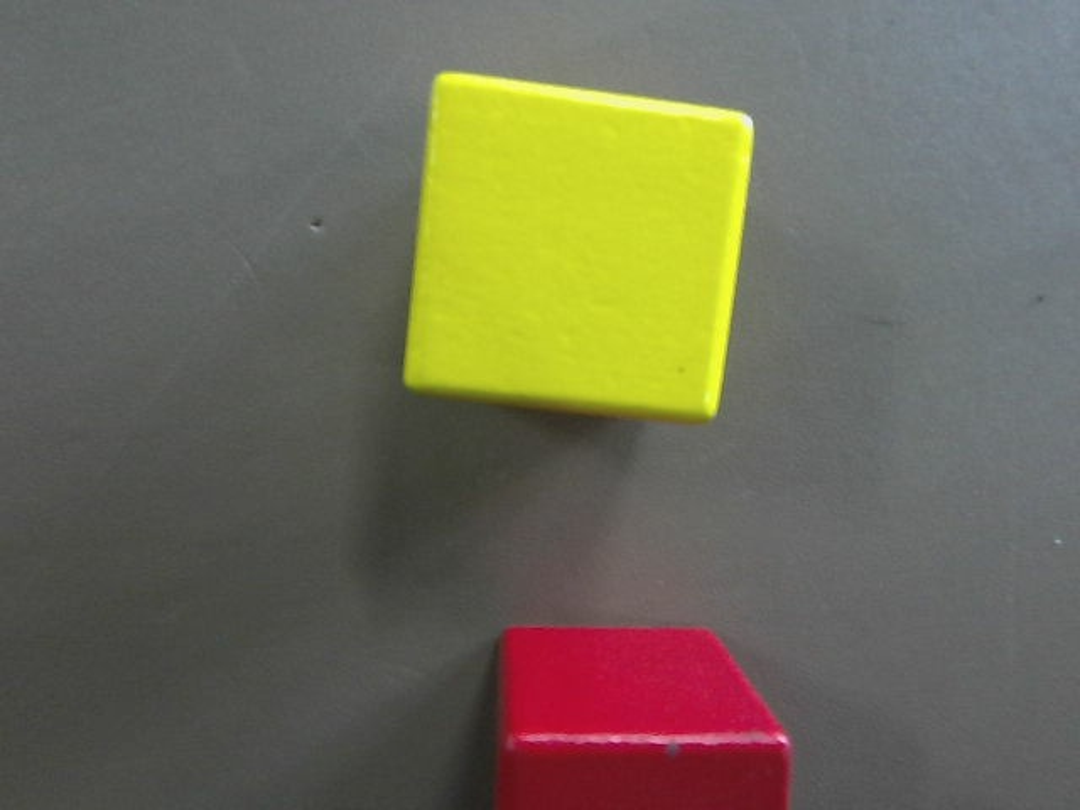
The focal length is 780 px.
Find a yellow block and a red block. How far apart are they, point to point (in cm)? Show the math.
Yellow block: pixel (577, 247), depth ≈ 11.8 cm
Red block: pixel (638, 719), depth ≈ 13.3 cm
Offset across the image ≈ 7.8 cm
Depth offset = 13.3 - 11.8 = 1.5 cm
Total distance = √(offset across the image² + depth offset²) = √(7.8² + 1.5²) = 7.9 cm
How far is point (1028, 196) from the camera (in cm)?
17.3
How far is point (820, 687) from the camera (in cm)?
18.0
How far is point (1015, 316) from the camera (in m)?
0.175
